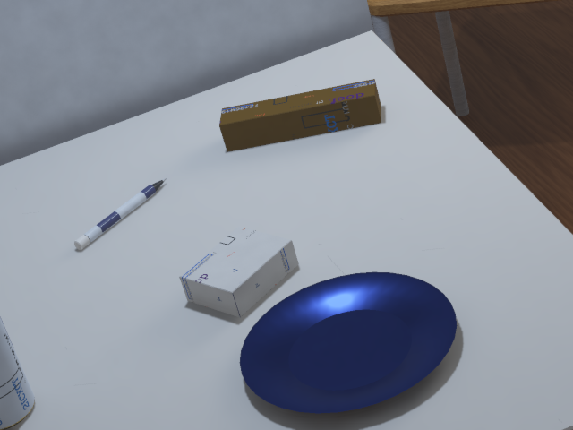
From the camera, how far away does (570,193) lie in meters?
2.73

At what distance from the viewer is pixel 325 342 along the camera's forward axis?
142.5 centimetres

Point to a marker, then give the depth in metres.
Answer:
[117, 215], 1.715 metres

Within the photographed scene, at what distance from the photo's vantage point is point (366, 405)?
131.3 centimetres

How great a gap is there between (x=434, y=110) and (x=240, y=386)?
50.7cm

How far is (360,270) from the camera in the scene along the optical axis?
4.988ft

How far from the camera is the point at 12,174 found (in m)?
1.89

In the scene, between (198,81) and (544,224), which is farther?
(198,81)

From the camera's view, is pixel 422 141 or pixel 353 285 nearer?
pixel 353 285

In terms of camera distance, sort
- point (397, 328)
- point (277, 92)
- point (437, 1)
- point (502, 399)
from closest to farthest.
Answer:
point (502, 399)
point (397, 328)
point (277, 92)
point (437, 1)

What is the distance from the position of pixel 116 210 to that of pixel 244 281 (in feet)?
0.93

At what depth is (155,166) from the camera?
1813 mm

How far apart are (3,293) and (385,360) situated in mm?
494

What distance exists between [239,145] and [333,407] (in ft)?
1.78

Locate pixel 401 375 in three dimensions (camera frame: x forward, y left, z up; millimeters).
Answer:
(1344, -105, -146)

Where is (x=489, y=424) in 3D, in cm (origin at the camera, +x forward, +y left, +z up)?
(127.8, -17.6, -18.1)

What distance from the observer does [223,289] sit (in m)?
1.49

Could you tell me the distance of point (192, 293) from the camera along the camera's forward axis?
5.034 feet
